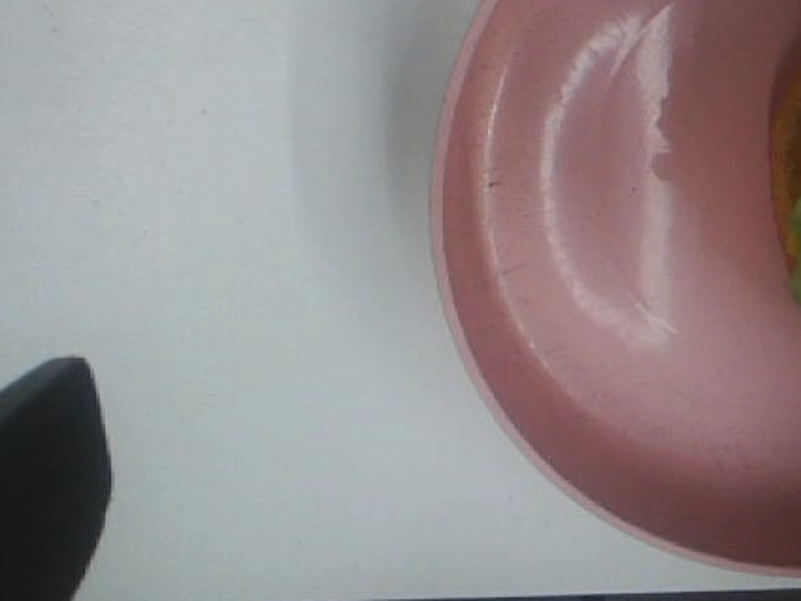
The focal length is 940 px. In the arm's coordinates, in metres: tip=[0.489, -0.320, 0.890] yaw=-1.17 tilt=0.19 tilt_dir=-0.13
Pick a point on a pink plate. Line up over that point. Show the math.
Pink plate: at (600, 219)
Going straight down, the gripper lands at: (392, 192)
Gap right in the image ≈ 0.054 m
Gap up in the image ≈ -0.008 m
Image right, in the arm's axes = (cos(yaw), sin(yaw)) = (cos(-1.17), sin(-1.17)) = (0.390, -0.921)
Image up, in the arm's axes = (-sin(yaw), cos(yaw)) = (0.921, 0.390)
Move = gap right × image right + gap up × image up = 0.054 × (0.390, -0.921) + (-0.008) × (0.921, 0.390) = (0.014, -0.053) m
Target = tip + move = (0.489, -0.320) + (0.014, -0.053) = (0.503, -0.373) m
Distance to move = √(0.014² + (-0.053)²) = 0.055 m
Lined up before the move (within 0.02 m)? 0.055 ≥ 0.02, so no
